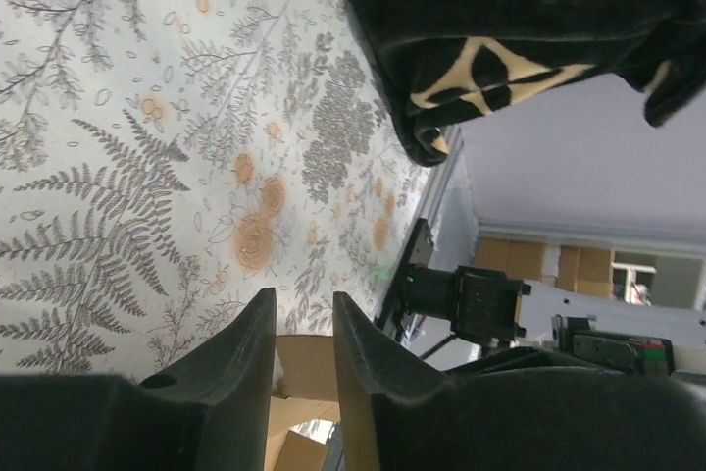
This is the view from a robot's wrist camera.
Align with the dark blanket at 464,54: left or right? right
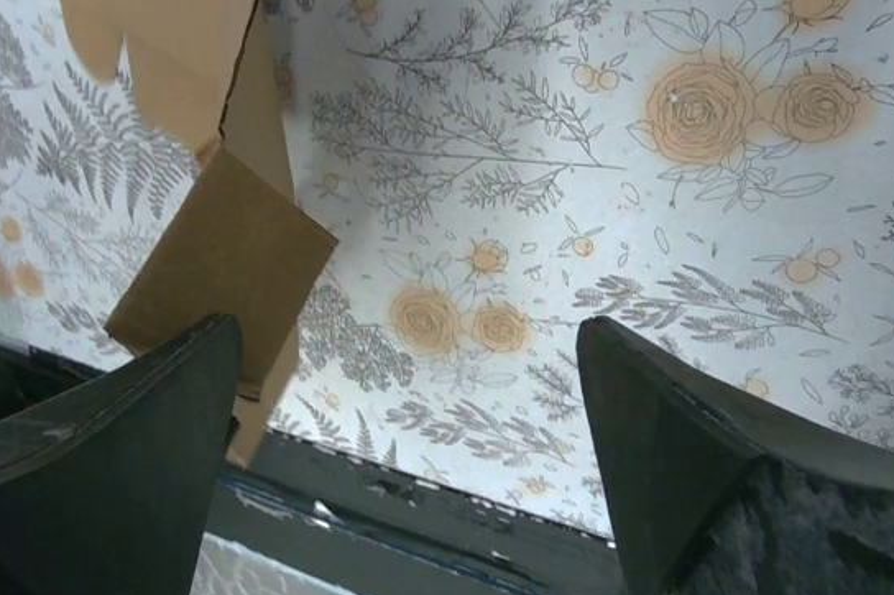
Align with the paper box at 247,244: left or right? left
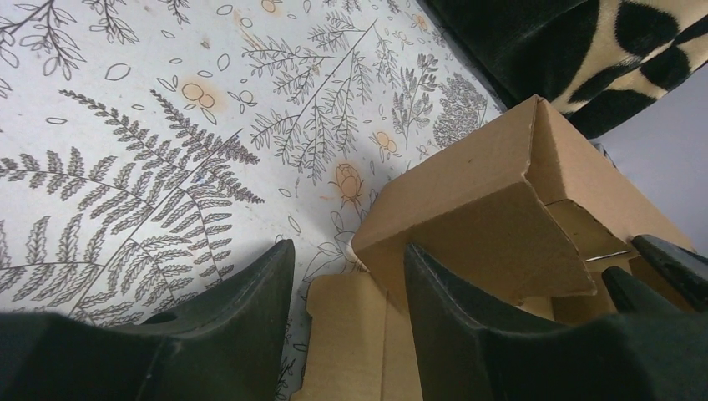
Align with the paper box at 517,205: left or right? right
